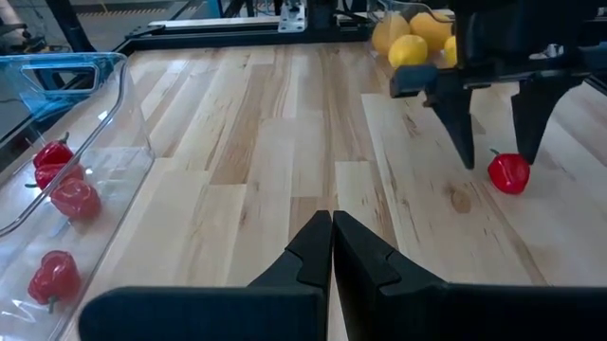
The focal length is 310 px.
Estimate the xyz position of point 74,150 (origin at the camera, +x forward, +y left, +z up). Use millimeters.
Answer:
(353, 268, 27)

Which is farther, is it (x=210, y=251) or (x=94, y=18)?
(x=94, y=18)

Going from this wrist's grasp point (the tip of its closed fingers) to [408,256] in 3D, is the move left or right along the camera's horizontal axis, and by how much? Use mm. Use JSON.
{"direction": "right", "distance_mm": 68}

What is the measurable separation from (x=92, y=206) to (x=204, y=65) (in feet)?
1.06

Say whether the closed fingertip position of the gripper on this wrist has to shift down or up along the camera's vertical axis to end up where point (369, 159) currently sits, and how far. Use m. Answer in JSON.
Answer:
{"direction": "up", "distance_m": 0.033}

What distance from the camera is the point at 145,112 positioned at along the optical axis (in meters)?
0.41

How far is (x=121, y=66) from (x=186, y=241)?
6.42 inches

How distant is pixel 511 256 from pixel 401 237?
0.08 m

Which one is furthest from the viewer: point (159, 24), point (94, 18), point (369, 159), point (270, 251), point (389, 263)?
point (94, 18)

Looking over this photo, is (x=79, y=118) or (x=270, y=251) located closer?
(x=270, y=251)

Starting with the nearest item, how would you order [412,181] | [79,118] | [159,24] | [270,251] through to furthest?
1. [270,251]
2. [412,181]
3. [79,118]
4. [159,24]

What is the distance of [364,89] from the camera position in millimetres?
431

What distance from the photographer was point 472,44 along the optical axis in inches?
10.23

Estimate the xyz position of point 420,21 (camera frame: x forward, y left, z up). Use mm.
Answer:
(473, -179, 236)

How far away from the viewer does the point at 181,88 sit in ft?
1.50

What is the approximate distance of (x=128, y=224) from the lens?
267 mm

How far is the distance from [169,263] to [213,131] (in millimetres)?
180

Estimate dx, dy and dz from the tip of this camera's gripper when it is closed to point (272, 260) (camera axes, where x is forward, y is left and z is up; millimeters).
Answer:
(124, 35, -48)

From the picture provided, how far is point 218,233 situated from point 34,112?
0.29 m

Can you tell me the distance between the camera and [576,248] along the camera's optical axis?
0.23 metres

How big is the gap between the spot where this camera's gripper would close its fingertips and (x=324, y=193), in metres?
0.18

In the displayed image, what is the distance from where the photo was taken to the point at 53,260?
21.5cm

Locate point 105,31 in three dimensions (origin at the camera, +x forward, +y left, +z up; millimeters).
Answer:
(3179, 2090, 1480)

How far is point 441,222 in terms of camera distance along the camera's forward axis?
0.26m

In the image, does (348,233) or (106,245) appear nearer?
(348,233)

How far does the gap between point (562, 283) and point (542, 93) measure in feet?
0.52

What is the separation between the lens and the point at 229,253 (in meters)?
0.24
